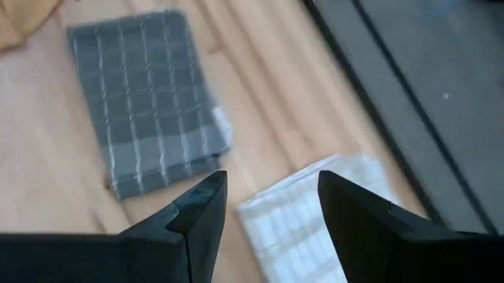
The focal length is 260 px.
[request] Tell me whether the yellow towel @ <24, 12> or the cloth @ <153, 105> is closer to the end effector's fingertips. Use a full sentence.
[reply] The hand is nearer to either the yellow towel or the cloth @ <153, 105>, and that one is the cloth.
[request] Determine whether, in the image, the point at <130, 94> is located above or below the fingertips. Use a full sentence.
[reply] In the image, the point at <130, 94> is above the fingertips.
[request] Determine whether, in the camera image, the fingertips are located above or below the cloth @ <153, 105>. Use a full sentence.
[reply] In the camera image, the fingertips are below the cloth @ <153, 105>.
